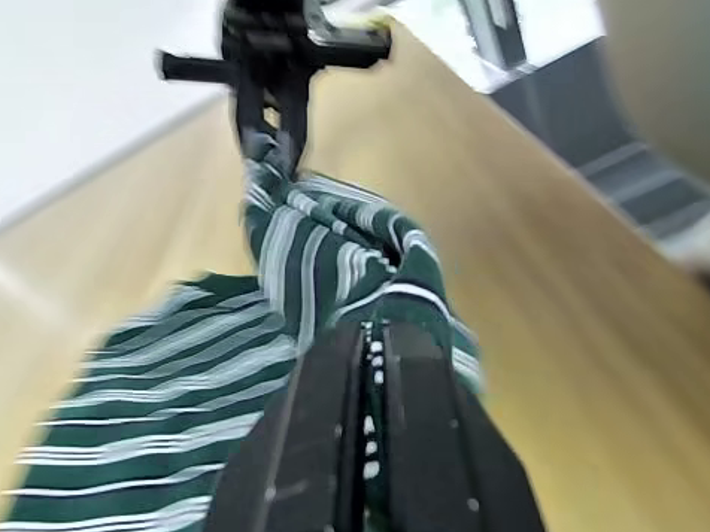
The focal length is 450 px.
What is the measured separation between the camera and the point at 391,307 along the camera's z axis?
109mm

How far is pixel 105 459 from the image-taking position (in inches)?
8.48

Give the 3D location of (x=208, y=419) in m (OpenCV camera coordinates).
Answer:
(-0.068, 0.071, 0.208)

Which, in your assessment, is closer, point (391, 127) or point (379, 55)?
point (379, 55)

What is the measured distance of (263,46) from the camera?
0.874ft

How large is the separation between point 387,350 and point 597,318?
138 millimetres

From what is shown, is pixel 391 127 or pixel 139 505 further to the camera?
pixel 391 127

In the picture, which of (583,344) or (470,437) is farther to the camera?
(583,344)

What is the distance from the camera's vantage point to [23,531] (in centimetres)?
21.5

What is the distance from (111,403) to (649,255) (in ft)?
0.93

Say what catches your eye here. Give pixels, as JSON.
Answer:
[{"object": "T-shirt", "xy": [331, 252]}]

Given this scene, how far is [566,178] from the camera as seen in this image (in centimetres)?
25.0

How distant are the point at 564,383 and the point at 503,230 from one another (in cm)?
9.9

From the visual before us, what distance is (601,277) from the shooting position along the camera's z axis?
7.51 inches

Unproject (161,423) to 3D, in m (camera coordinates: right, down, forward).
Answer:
(-0.094, 0.077, 0.220)

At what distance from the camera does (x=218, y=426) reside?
0.20m

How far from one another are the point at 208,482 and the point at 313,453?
5.69 inches

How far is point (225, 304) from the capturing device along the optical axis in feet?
0.99
